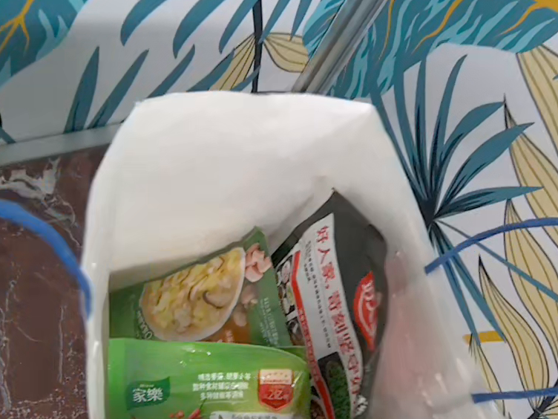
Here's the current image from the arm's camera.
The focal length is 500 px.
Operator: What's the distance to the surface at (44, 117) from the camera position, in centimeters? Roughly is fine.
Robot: Approximately 55 cm
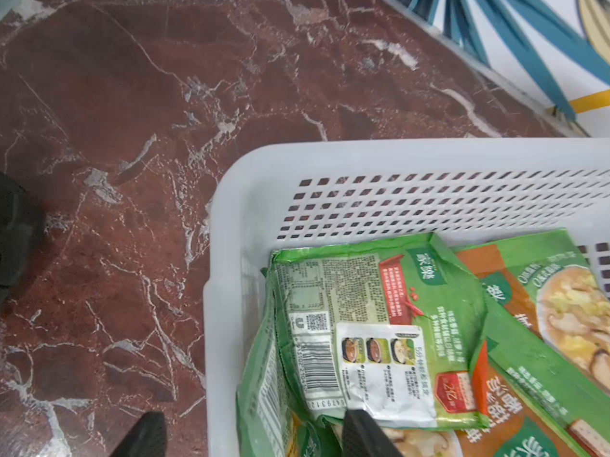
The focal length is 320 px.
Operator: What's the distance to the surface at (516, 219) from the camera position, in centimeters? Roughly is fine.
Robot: Approximately 30 cm
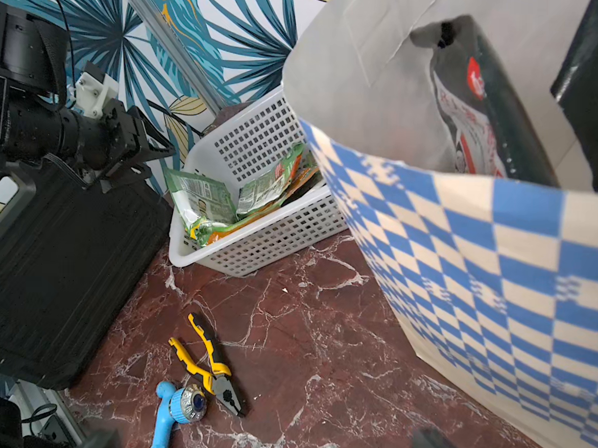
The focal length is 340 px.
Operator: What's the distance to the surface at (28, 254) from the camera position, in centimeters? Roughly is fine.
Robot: Approximately 48 cm
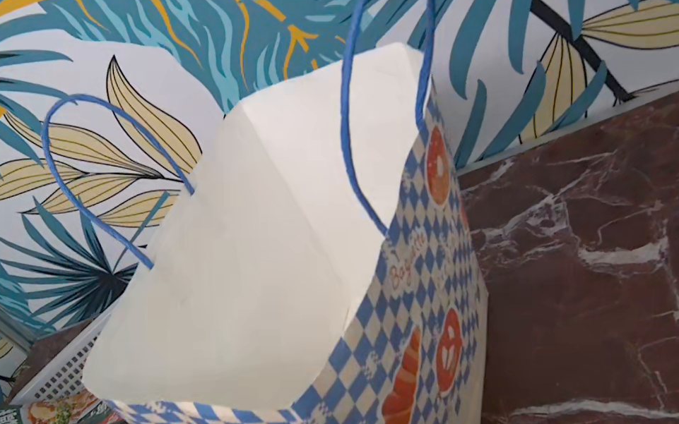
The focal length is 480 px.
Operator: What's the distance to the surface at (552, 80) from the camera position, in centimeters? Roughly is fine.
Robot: Approximately 68 cm
